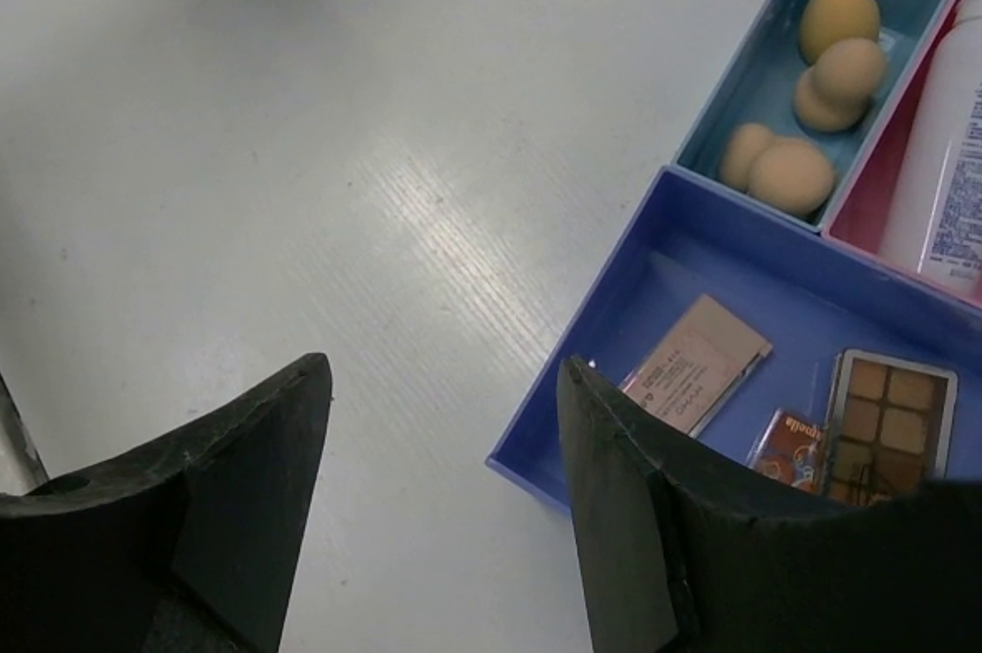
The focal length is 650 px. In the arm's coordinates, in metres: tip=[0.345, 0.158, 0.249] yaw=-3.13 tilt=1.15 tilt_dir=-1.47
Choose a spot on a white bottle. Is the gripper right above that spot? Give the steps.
White bottle: at (933, 236)
Spot straight below the gripper: (525, 421)
Error right in the image ~ 0.189 m
Error up in the image ~ 0.081 m
Image right, in the arm's axes = (cos(yaw), sin(yaw)) = (cos(-3.13), sin(-3.13)) = (-1.000, -0.012)
Image up, in the arm's axes = (-sin(yaw), cos(yaw)) = (0.012, -1.000)
Move = error right * image right + error up * image up = 0.189 * (-1.000, -0.012) + 0.081 * (0.012, -1.000) = (-0.188, -0.083) m
New position = tip + move = (0.345, 0.158) + (-0.188, -0.083) = (0.157, 0.075) m
Distance to move = sqrt((-0.188)**2 + (-0.083)**2) = 0.206 m
Lined up (within 0.02 m)? 0.206 >= 0.02, so no
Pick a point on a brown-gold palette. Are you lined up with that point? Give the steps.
Brown-gold palette: at (891, 405)
Spot straight below the gripper: (525, 421)
Error right in the image ~ 0.173 m
Error up in the image ~ 0.007 m
Image right, in the arm's axes = (cos(yaw), sin(yaw)) = (cos(-3.13), sin(-3.13)) = (-1.000, -0.012)
Image up, in the arm's axes = (-sin(yaw), cos(yaw)) = (0.012, -1.000)
Move = error right * image right + error up * image up = 0.173 * (-1.000, -0.012) + 0.007 * (0.012, -1.000) = (-0.173, -0.009) m
New position = tip + move = (0.345, 0.158) + (-0.173, -0.009) = (0.172, 0.149) m
Distance to move = sqrt((-0.173)**2 + (-0.009)**2) = 0.173 m
Lined up (within 0.02 m)? 0.173 >= 0.02, so no
